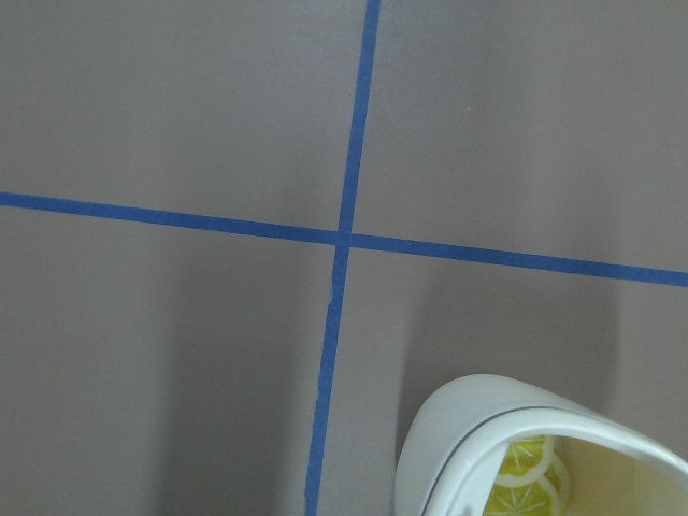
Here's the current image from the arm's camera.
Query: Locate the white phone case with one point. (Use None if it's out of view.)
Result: None
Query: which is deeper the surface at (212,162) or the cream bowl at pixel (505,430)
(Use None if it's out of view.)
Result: I think the surface at (212,162).
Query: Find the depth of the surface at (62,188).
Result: 36.2 cm or so.
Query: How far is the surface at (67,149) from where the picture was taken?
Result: I'd say 36.4 cm.
